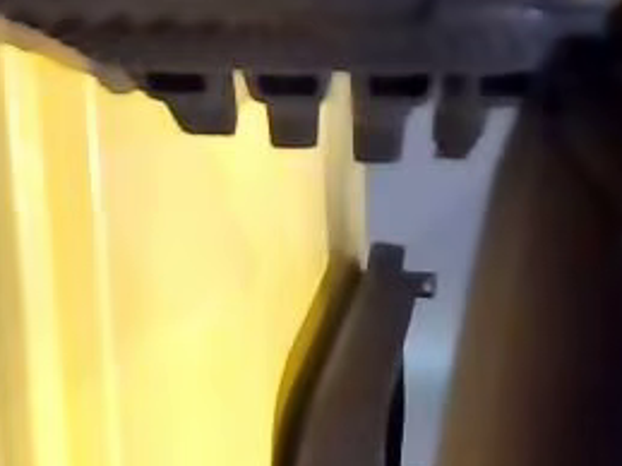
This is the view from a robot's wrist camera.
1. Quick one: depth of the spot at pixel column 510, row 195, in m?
0.064 m.
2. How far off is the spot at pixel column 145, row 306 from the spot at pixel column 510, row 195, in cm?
10.2 cm.
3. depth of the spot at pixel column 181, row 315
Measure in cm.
17.2 cm.
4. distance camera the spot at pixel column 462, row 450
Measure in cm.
6.8 cm.
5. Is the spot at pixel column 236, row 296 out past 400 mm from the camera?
No.
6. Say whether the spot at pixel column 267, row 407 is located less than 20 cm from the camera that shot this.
No.
